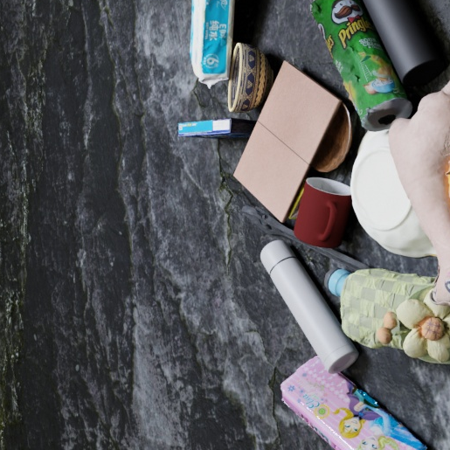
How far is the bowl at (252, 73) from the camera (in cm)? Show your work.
Opposite edges: (249, 44), (238, 113)
Real size across the line of sight ≈ 11.2 cm
Apparent size = √((249 − 238)² + (113 − 44)²) = 70 px
Focal length ≈ 800 px
Depth = focal length × real size / apparent size = 800 × 11.2 / 70 = 128.0 cm
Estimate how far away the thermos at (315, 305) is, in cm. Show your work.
Opposite edges: (267, 243), (346, 368)
Real size across the line of sight ≈ 22.4 cm
Apparent size = √((346 − 267)² + (368 − 243)²) = 148 px
Depth = focal length × real size / apparent size = 800 × 22.4 / 148 = 121.1 cm
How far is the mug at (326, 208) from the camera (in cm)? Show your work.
Opposite edges: (332, 179), (314, 245)
Real size across the line of sight ≈ 9.9 cm
Apparent size = √((332 − 314)² + (245 − 179)²) = 68 px
Depth = focal length × real size / apparent size = 800 × 9.9 / 68 = 116.5 cm
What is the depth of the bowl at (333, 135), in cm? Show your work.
Opposite edges: (347, 106), (317, 171)
Real size across the line of sight ≈ 10.6 cm
Apparent size = √((347 − 317)² + (171 − 106)²) = 72 px
Depth = focal length × real size / apparent size = 800 × 10.6 / 72 = 117.8 cm
